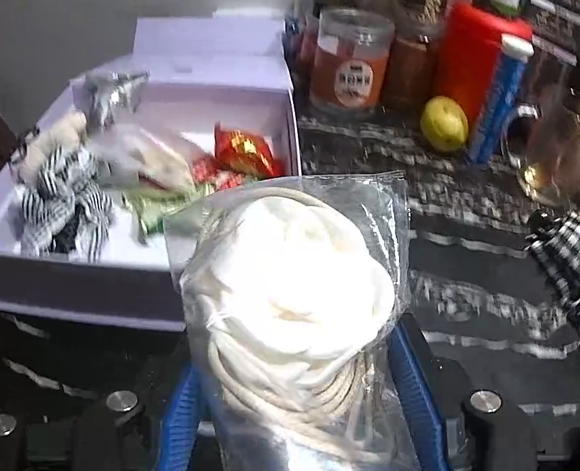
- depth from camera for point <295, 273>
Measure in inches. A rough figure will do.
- 4 inches.
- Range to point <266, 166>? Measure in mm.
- 336 millimetres.
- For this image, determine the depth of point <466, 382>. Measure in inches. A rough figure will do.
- 3 inches.
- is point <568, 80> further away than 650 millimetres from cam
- No.
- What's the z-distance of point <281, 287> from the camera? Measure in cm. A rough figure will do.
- 11 centimetres.
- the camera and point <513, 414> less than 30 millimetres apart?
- No.
